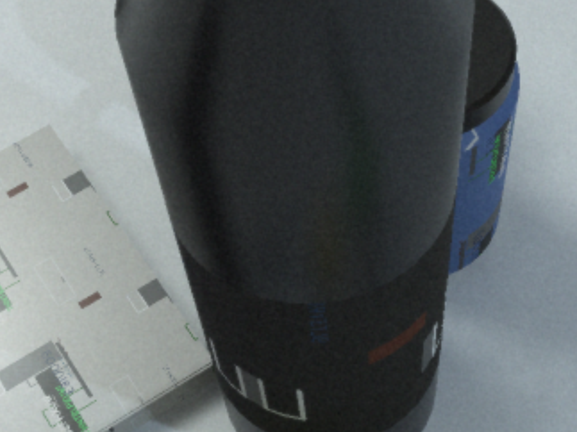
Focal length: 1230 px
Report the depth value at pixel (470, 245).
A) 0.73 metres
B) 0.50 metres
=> B
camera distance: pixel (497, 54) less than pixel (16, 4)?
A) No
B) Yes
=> B
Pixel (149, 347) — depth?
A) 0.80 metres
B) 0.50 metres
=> B
